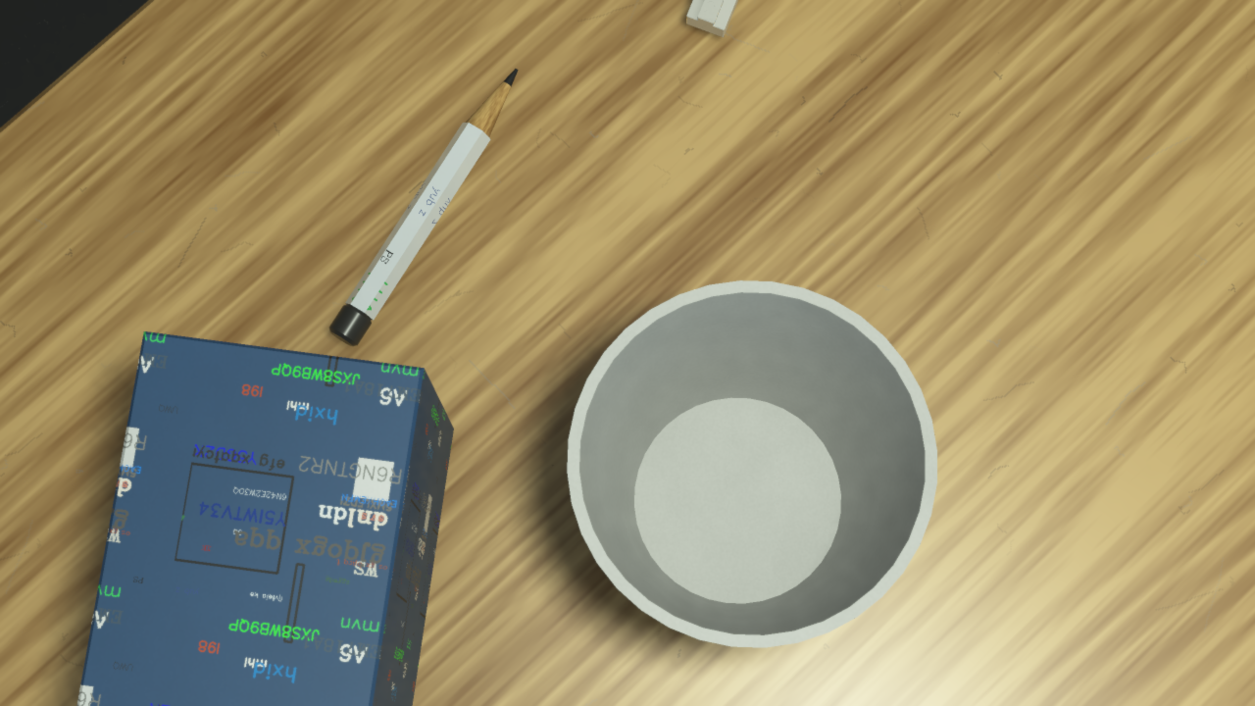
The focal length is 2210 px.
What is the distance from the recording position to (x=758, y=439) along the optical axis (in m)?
0.616

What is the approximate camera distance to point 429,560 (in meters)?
0.601

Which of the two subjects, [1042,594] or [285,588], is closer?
[285,588]

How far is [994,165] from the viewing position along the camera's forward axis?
2.084 feet

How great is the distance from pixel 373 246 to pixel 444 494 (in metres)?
0.074

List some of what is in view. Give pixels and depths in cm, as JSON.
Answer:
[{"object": "pencil", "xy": [419, 220], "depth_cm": 62.3}]

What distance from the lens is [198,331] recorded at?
62.6 cm

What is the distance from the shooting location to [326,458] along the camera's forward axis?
525mm

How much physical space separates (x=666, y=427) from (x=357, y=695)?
13.9cm

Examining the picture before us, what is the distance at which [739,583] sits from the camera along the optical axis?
0.608 metres

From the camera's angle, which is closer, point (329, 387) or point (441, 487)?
point (329, 387)

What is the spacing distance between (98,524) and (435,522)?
96mm

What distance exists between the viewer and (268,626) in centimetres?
51.7

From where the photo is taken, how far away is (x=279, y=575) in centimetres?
51.9

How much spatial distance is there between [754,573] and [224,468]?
6.27 inches

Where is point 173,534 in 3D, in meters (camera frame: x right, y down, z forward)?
(-0.107, 0.043, 0.521)

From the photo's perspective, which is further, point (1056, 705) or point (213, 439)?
point (1056, 705)

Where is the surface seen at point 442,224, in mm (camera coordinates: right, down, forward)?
(-53, -37, 632)
